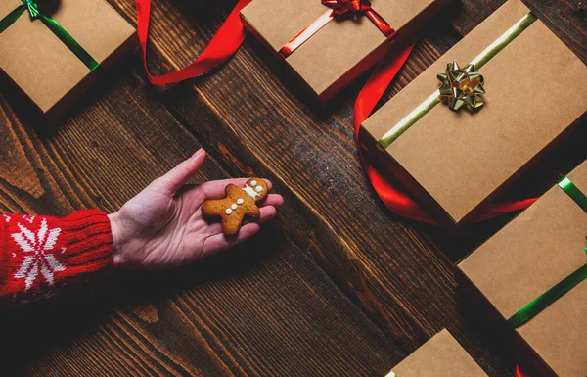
the gingerbread man cookie located at (237, 205) depth from viewpoint ... 88.4 cm.
the gingerbread man cookie located at (237, 205) to the gold bow located at (462, 86) straight line ... 25.8 cm.
viewer distance to the ribbon tied around box located at (463, 82) ... 84.9 cm.
the gold bow located at (462, 86) camera distance ... 85.1 cm.
the surface at (325, 181) observed depth ... 92.6 cm.
the surface at (135, 290) z distance from camera ... 92.3 cm.
